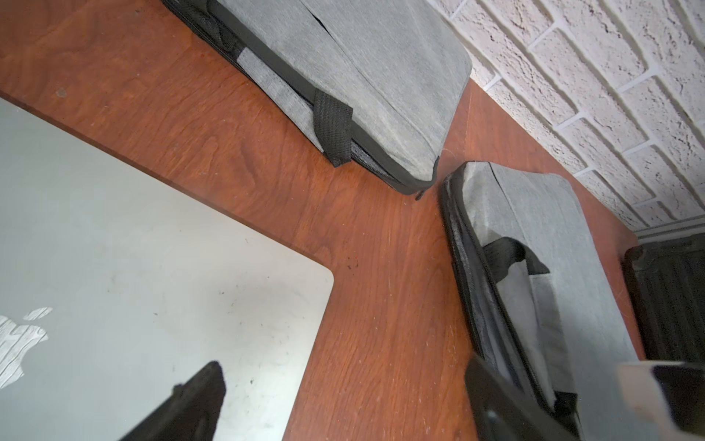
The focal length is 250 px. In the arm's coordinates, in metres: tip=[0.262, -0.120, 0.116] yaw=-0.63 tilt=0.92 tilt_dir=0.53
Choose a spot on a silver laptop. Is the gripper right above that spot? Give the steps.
Silver laptop: at (133, 267)
Going straight down, the gripper lands at: (285, 344)
Error right in the picture ≈ -0.098 m
Error up in the picture ≈ 0.044 m
Picture right, in the arm's axes = (cos(yaw), sin(yaw)) = (cos(-0.63), sin(-0.63)) = (0.808, -0.589)
Picture up, in the arm's axes = (-sin(yaw), cos(yaw)) = (0.589, 0.808)
Move = error right * picture right + error up * picture up = -0.098 * (0.808, -0.589) + 0.044 * (0.589, 0.808) = (-0.053, 0.093) m
New position = tip + move = (0.262, -0.120) + (-0.053, 0.093) = (0.209, -0.027) m
Length of the move = sqrt((-0.053)^2 + 0.093^2) = 0.107 m
Lined up (within 0.02 m)? 0.107 >= 0.02, so no
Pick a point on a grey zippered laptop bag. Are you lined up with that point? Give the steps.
Grey zippered laptop bag: at (553, 228)
Going straight down, the gripper lands at: (285, 344)
Error right in the picture ≈ 0.354 m
Error up in the picture ≈ 0.124 m
Picture right, in the arm's axes = (cos(yaw), sin(yaw)) = (cos(-0.63), sin(-0.63)) = (0.808, -0.589)
Picture up, in the arm's axes = (-sin(yaw), cos(yaw)) = (0.589, 0.808)
Move = error right * picture right + error up * picture up = 0.354 * (0.808, -0.589) + 0.124 * (0.589, 0.808) = (0.359, -0.108) m
New position = tip + move = (0.262, -0.120) + (0.359, -0.108) = (0.621, -0.228) m
Length of the move = sqrt(0.359^2 + (-0.108)^2) = 0.375 m
Lined up (within 0.02 m)? 0.375 >= 0.02, so no
